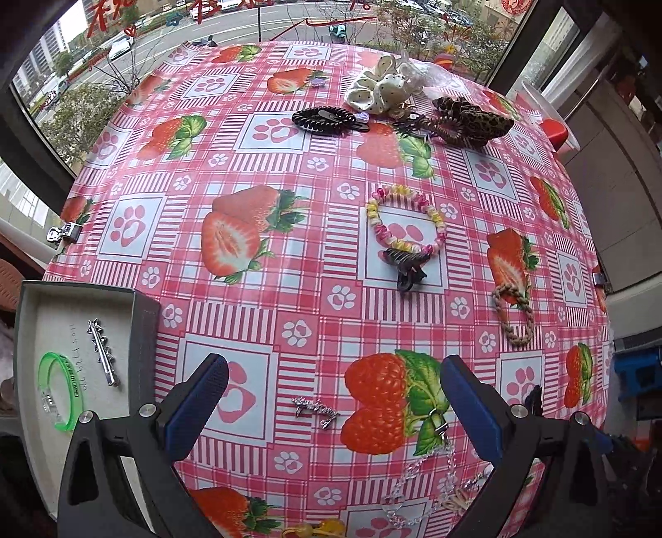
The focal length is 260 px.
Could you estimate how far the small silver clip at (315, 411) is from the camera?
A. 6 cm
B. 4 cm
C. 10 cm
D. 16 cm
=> D. 16 cm
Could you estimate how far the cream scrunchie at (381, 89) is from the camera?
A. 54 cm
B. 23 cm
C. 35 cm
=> B. 23 cm
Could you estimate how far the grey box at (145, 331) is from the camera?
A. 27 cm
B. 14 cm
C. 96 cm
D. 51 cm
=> B. 14 cm
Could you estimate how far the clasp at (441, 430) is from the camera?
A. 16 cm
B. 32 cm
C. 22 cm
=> A. 16 cm
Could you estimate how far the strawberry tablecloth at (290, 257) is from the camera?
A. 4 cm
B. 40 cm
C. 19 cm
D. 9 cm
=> C. 19 cm
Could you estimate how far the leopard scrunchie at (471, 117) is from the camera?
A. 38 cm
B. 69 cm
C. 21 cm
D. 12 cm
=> C. 21 cm
